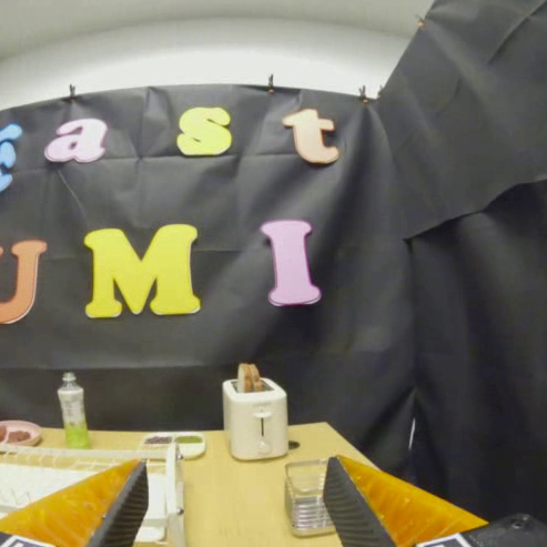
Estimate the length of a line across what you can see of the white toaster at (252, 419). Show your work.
Physical size ≈ 13.1 cm
Endpoints: (224, 420), (286, 418)
Size in pixels = sqrt((286 - 224)^2 + (420 - 418)^2) = 62 px
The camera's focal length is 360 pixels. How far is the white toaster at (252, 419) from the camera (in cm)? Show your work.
Distance = focal length * physical size / size in pixels = 360 * 13.1 / 62 = 76.1 cm
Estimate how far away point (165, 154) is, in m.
1.100
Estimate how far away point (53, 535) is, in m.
0.077
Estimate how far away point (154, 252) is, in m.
1.078
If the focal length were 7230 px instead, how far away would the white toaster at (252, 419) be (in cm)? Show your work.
Distance = focal length * physical size / size in pixels = 7230 * 13.1 / 62 = 1527.6 cm
